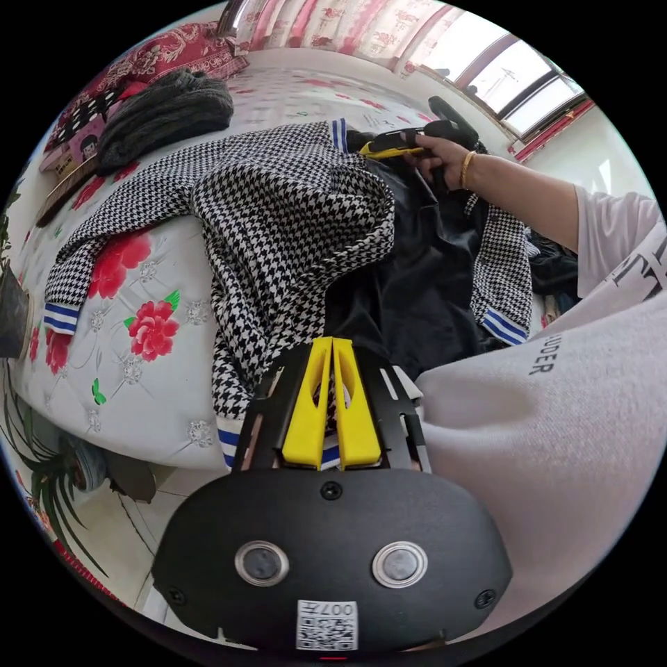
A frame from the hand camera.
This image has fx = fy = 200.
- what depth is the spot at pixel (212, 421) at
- 183 mm
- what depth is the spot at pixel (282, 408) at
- 76 mm
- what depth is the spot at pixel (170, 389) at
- 177 mm
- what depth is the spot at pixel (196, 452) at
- 169 mm
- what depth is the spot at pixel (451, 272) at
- 302 mm
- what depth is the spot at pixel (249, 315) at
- 183 mm
